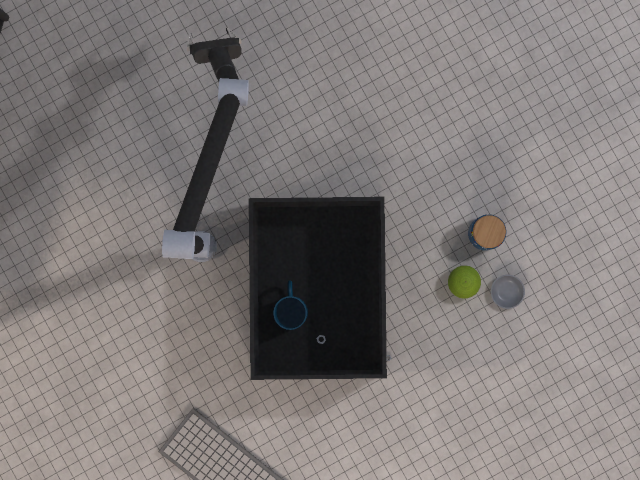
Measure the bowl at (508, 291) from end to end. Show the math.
Physical span ≈ 7.7 cm
Edges: (508, 275), (508, 308)
Span in the image = 308 - 275 = 33 px
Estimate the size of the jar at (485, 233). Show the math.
Physical span ≈ 8.7 cm
Edges: (474, 246), (500, 219)
Span in the image = √((500 - 474)² + (246 - 219)²) = 37 px
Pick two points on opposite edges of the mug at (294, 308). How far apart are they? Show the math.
Physical span ≈ 7.2 cm
Edges: (279, 300), (306, 315)
Span in the image = √((306 - 279)² + (315 - 300)²) = 31 px
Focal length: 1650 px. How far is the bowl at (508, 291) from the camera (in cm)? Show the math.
Distance from the camera = focal length · physical span / span in the image = 1650 · 7.7 / 33 = 385.0 cm
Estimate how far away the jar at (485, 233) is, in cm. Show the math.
Distance from the camera = focal length · physical span / span in the image = 1650 · 8.7 / 37 = 388.0 cm
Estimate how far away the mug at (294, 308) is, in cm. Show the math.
Distance from the camera = focal length · physical span / span in the image = 1650 · 7.2 / 31 = 383.2 cm
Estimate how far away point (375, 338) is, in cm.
383.5
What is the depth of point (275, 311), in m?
3.77
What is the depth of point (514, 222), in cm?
384.4
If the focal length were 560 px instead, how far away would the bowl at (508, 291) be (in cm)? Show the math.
Distance from the camera = focal length · physical span / span in the image = 560 · 7.7 / 33 = 130.7 cm
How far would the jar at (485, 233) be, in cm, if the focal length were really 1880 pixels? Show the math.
Distance from the camera = focal length · physical span / span in the image = 1880 · 8.7 / 37 = 442.1 cm
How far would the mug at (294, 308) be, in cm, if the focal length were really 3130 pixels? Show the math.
Distance from the camera = focal length · physical span / span in the image = 3130 · 7.2 / 31 = 727.0 cm
